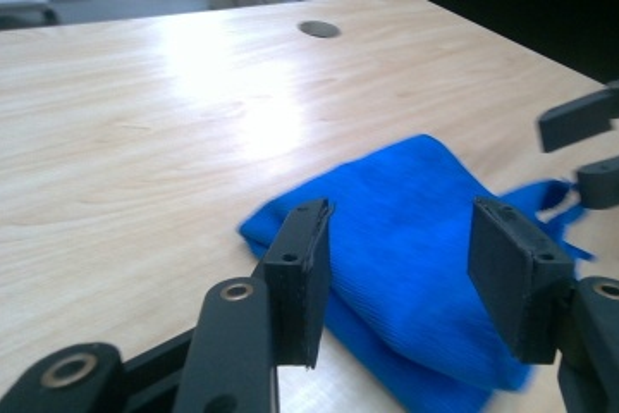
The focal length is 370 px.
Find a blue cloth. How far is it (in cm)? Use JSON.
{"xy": [406, 317], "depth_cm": 15.9}
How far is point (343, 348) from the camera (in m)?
0.174
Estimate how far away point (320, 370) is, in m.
0.166
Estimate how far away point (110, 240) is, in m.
0.194
